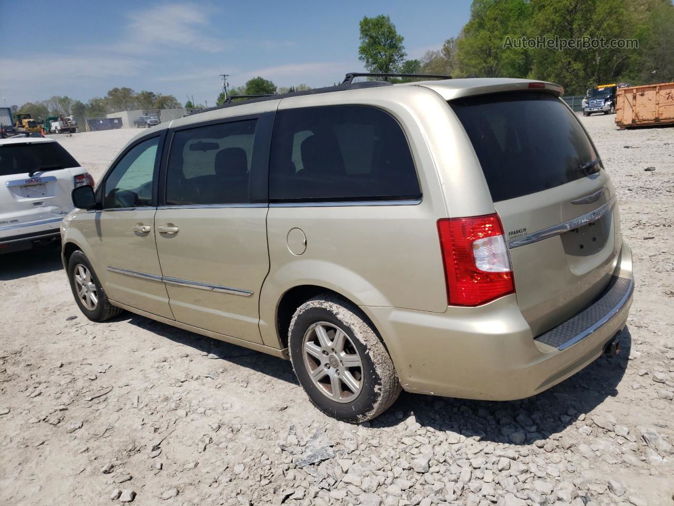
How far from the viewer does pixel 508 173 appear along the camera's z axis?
8.35ft

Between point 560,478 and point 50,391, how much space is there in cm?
358

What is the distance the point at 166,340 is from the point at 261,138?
2363 millimetres

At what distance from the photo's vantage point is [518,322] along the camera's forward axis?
2.40 m

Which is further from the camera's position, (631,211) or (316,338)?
(631,211)

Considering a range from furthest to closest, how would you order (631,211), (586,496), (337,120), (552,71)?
(552,71)
(631,211)
(337,120)
(586,496)

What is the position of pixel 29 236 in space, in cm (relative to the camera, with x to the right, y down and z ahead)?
(-435, -23, 721)

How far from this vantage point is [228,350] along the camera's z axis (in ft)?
14.3

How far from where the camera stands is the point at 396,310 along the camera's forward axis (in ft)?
8.54

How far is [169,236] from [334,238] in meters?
1.63

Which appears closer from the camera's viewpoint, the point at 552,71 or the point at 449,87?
the point at 449,87

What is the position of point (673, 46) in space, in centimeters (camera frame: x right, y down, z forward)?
(3778, -2319, 5722)

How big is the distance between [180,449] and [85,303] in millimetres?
2973

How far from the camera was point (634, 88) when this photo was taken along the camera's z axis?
21375mm

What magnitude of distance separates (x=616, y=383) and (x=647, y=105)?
22252 mm

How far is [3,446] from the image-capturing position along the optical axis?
10.7ft

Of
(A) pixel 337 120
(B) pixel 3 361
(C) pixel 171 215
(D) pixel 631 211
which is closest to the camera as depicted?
(A) pixel 337 120

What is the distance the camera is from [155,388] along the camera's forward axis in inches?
149

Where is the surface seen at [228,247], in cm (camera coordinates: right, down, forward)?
(-72, -4, 339)

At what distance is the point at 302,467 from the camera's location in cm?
278

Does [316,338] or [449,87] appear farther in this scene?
[316,338]

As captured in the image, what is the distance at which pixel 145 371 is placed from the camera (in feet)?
13.5

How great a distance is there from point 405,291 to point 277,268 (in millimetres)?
910
